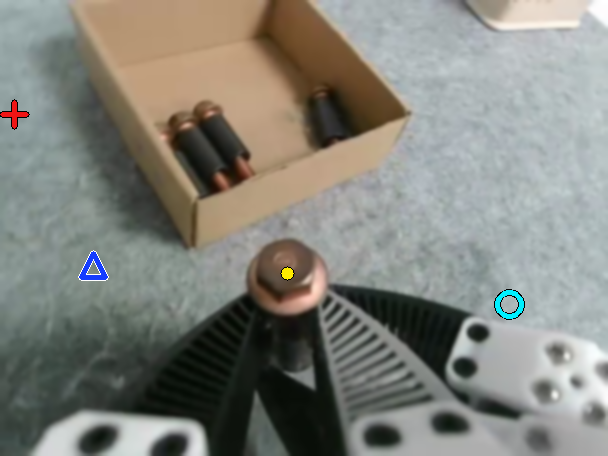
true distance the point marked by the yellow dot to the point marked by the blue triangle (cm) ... 16.2
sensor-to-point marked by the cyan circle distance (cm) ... 27.0
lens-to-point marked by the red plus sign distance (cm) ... 26.1
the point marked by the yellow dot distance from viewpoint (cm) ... 10.1
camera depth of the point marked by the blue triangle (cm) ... 22.4
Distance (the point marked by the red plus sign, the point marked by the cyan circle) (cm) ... 32.6
